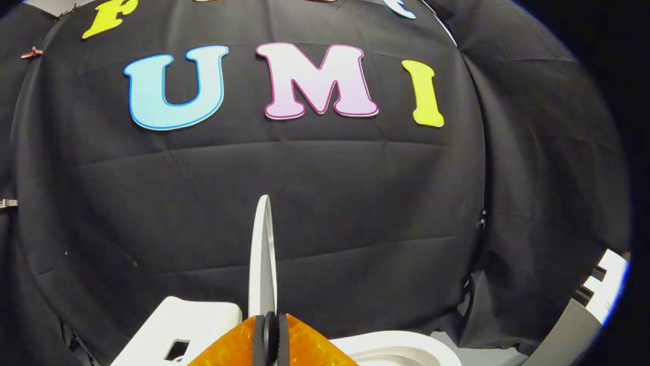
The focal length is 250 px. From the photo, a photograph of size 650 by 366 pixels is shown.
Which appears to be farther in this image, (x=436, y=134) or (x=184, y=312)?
(x=436, y=134)

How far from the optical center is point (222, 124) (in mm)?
651

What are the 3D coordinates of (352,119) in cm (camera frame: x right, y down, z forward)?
(9.4, -23.4, 77.8)

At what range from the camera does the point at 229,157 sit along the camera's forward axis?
65.8 cm

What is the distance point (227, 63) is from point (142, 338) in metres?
0.825

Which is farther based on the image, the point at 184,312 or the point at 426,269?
the point at 426,269

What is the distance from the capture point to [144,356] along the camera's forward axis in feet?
0.685

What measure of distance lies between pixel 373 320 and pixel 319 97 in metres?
0.932

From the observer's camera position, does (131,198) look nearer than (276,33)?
Yes

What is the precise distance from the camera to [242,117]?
670mm

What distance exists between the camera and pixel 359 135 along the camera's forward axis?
0.785 meters

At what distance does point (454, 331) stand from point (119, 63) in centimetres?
192.0

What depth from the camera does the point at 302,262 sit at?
724 mm

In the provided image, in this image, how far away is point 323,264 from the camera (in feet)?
2.451

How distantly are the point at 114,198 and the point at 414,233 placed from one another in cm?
99.6

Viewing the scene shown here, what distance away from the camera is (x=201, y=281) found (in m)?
0.622

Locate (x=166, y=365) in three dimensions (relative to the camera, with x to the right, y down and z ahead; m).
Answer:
(-0.214, 0.297, 0.209)

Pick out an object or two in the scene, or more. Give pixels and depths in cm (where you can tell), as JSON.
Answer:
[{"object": "white tank", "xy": [174, 351], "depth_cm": 25.6}, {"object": "white toilet lid", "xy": [261, 255]}]
